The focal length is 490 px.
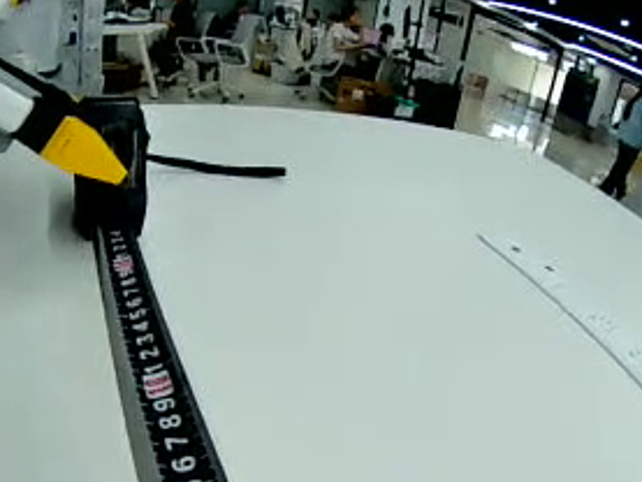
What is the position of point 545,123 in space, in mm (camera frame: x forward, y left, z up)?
(5538, -2774, 1574)

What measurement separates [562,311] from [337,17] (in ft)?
20.34

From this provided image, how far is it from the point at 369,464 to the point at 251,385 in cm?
6.1

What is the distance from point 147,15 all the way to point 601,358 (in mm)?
5094

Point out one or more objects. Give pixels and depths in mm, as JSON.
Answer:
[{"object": "blade", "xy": [179, 464], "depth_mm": 141}, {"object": "case", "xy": [112, 195], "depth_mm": 277}]

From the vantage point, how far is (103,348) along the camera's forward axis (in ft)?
0.67

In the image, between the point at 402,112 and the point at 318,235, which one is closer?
the point at 318,235

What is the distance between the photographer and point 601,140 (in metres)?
5.45

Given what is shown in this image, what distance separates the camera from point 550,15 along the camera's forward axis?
5.57 meters

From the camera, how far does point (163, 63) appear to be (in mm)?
4424

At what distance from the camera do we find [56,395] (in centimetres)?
17.1

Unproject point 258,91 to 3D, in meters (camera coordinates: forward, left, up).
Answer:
(4.760, 0.566, 1.521)

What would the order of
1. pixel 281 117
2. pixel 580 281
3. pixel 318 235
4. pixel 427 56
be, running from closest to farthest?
1. pixel 318 235
2. pixel 580 281
3. pixel 281 117
4. pixel 427 56

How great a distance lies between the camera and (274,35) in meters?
5.39

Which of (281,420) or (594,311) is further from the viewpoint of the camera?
(594,311)

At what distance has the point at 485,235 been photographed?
0.43 metres

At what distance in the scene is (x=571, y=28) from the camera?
5510mm

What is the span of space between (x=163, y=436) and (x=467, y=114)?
558.5cm
